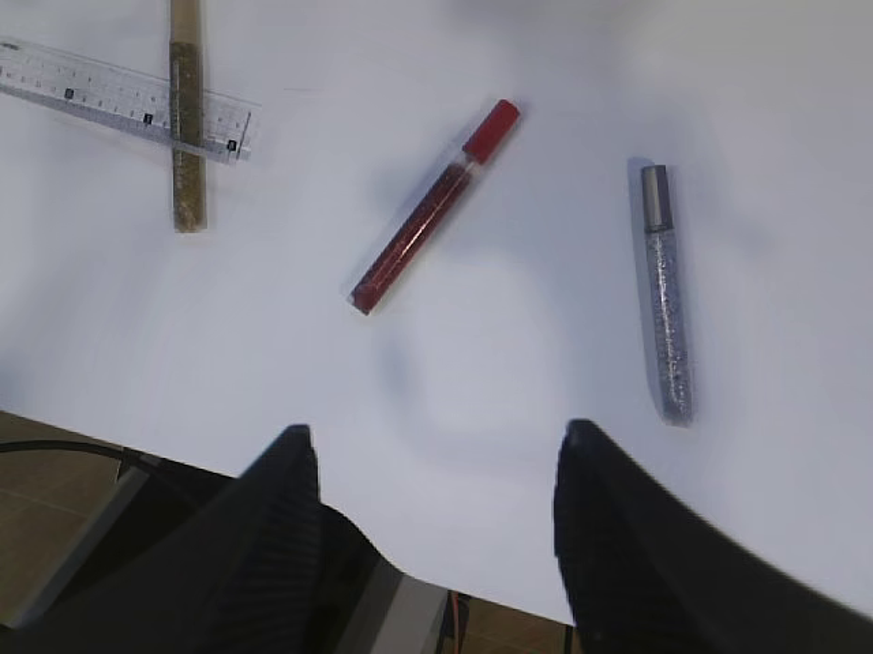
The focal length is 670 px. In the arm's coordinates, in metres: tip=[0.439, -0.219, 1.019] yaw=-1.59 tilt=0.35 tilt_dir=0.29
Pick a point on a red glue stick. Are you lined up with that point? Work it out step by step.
Red glue stick: at (434, 205)
Spot straight below the gripper: (473, 309)
Gap right in the picture ≈ -0.020 m
Gap up in the picture ≈ 0.055 m
Picture right, in the arm's axes = (cos(yaw), sin(yaw)) = (cos(-1.59), sin(-1.59)) = (-0.019, -1.000)
Picture up, in the arm's axes = (-sin(yaw), cos(yaw)) = (1.000, -0.019)
Move = gap right × picture right + gap up × picture up = -0.020 × (-0.019, -1.000) + 0.055 × (1.000, -0.019) = (0.055, 0.019) m
New position = tip + move = (0.439, -0.219) + (0.055, 0.019) = (0.494, -0.200) m
Length of the move = √(0.055² + 0.019²) = 0.058 m
Lined up (within 0.02 m)? 0.058 ≥ 0.02, so no
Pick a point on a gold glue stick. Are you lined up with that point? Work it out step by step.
Gold glue stick: at (186, 115)
Spot straight below the gripper: (473, 309)
Gap right in the picture ≈ -0.150 m
Gap up in the picture ≈ 0.101 m
Picture right, in the arm's axes = (cos(yaw), sin(yaw)) = (cos(-1.59), sin(-1.59)) = (-0.019, -1.000)
Picture up, in the arm's axes = (-sin(yaw), cos(yaw)) = (1.000, -0.019)
Move = gap right × picture right + gap up × picture up = -0.150 × (-0.019, -1.000) + 0.101 × (1.000, -0.019) = (0.104, 0.148) m
New position = tip + move = (0.439, -0.219) + (0.104, 0.148) = (0.543, -0.071) m
Length of the move = √(0.104² + 0.148²) = 0.181 m
Lined up (within 0.02 m)? 0.181 ≥ 0.02, so no
